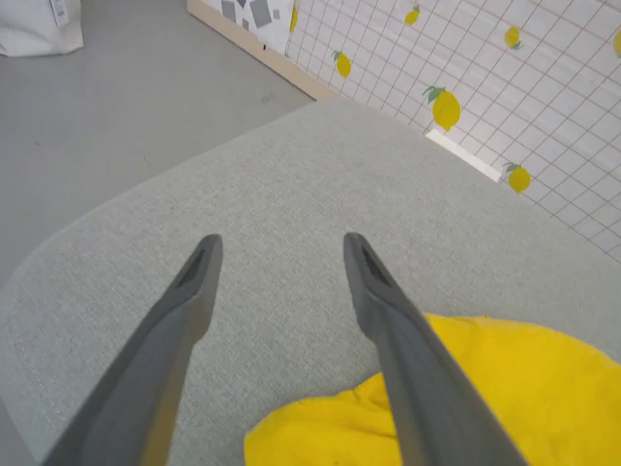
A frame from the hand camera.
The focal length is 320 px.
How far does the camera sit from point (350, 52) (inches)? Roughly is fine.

37 inches

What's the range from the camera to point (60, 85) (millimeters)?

821 millimeters

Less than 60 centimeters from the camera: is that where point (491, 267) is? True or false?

true

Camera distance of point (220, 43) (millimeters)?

1195 millimeters

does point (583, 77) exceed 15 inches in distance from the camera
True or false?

true

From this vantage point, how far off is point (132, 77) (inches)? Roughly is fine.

37 inches

